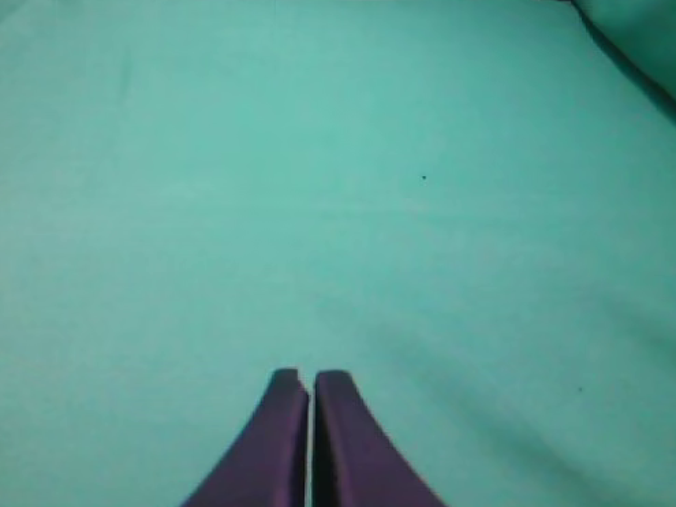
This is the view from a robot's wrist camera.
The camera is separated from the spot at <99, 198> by 15.4in.
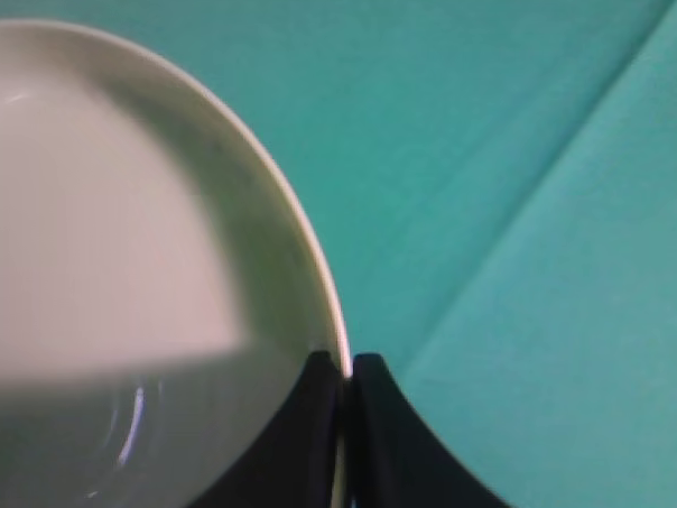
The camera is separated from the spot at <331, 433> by 3.6in.
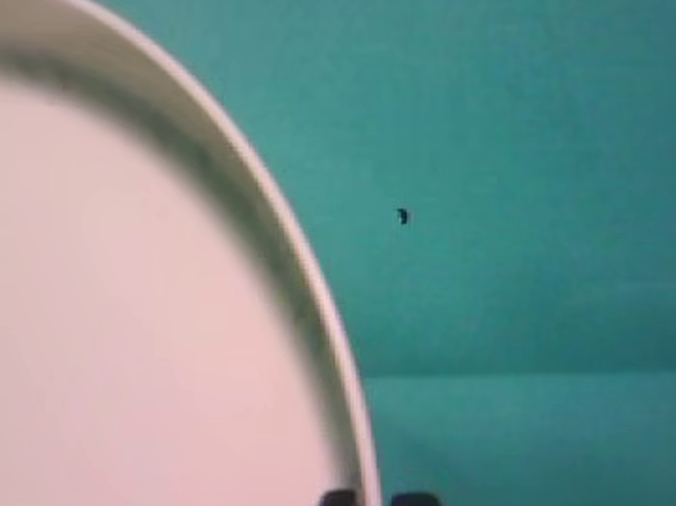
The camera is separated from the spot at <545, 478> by 8.8in.
